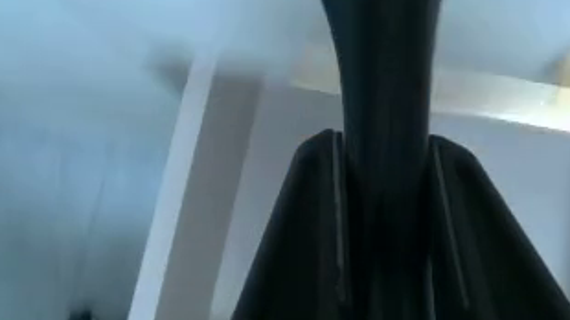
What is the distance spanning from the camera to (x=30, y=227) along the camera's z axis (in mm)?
964

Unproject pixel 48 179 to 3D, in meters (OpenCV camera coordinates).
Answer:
(-0.360, 0.030, 0.959)

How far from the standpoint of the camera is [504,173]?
52.1cm

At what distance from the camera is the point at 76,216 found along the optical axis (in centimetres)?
94.6

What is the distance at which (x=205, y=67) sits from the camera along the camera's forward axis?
43.1 centimetres

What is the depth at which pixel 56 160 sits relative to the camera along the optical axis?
3.141ft

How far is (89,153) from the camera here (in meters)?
0.946

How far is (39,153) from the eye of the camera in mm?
965

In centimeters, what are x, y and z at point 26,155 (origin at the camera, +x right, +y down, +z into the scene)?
(-39.7, -0.6, 96.9)

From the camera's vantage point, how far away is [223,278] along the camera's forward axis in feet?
1.757

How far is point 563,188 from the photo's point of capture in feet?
1.655

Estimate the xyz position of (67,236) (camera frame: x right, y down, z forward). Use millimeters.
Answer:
(-330, 117, 949)
